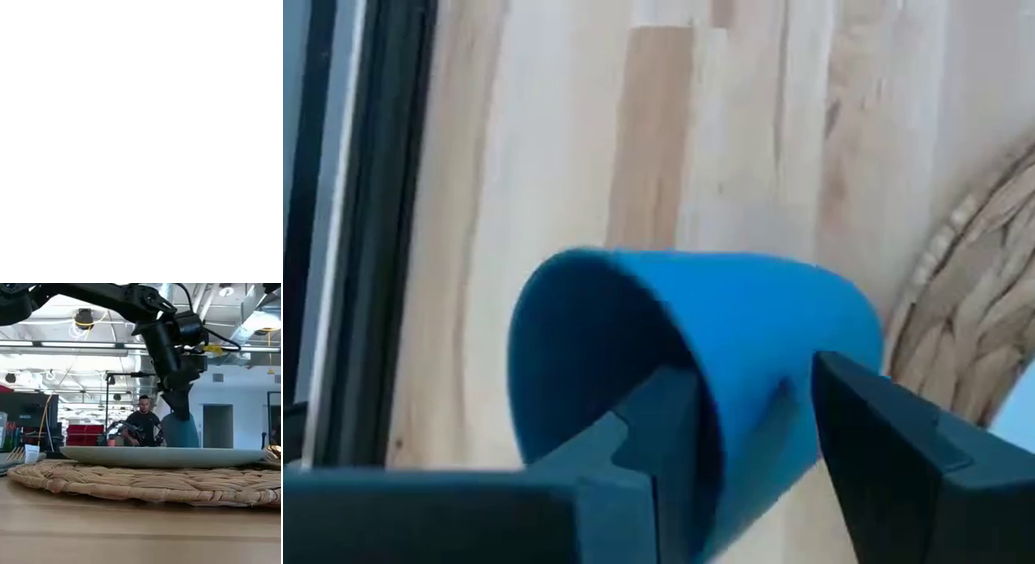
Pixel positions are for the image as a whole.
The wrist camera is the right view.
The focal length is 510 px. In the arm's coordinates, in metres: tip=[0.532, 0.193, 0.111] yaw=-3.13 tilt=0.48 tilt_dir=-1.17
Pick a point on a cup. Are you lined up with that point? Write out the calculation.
Cup: at (755, 337)
Going straight down, the gripper lands at: (766, 375)
Offset right in the image: about -0.002 m
Offset up in the image: about 0.008 m
Image right, in the arm's axes = (cos(yaw), sin(yaw)) = (cos(-3.13), sin(-3.13)) = (-1.000, -0.012)
Image up, in the arm's axes = (-sin(yaw), cos(yaw)) = (0.012, -1.000)
Move = offset right * image right + offset up * image up = -0.002 * (-1.000, -0.012) + 0.008 * (0.012, -1.000) = (0.002, -0.008) m
Goal = tip + move = (0.532, 0.193) + (0.002, -0.008) = (0.534, 0.185) m
Distance to move = sqrt(0.002^2 + (-0.008)^2) = 0.008 m
Lined up (within 0.02 m)? 0.008 < 0.02, so yes
